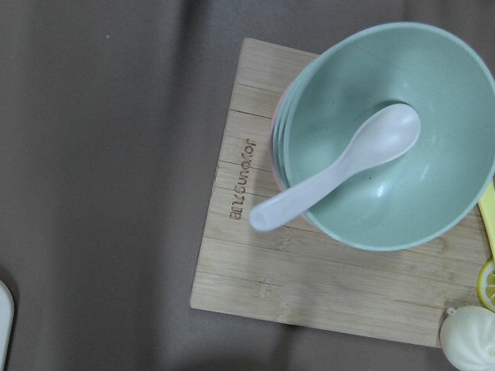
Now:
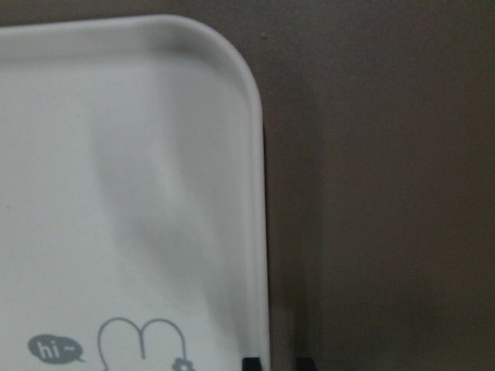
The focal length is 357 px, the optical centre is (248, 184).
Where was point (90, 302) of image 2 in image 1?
out of view
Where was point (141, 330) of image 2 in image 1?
out of view
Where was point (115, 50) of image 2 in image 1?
out of view
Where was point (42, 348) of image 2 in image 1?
out of view
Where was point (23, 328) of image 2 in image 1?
out of view
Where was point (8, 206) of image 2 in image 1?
out of view
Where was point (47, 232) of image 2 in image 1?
out of view
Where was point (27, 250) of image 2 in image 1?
out of view
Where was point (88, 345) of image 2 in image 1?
out of view
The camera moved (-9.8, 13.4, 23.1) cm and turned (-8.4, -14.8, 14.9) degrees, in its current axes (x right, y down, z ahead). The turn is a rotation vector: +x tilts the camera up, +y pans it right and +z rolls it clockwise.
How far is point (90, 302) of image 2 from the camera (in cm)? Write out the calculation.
Same point in image 1: out of view, so can't triangulate
Depth by eye ~ 15.7 cm
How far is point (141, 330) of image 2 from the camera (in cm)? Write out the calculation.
Same point in image 1: out of view, so can't triangulate
Depth by eye ~ 15.6 cm
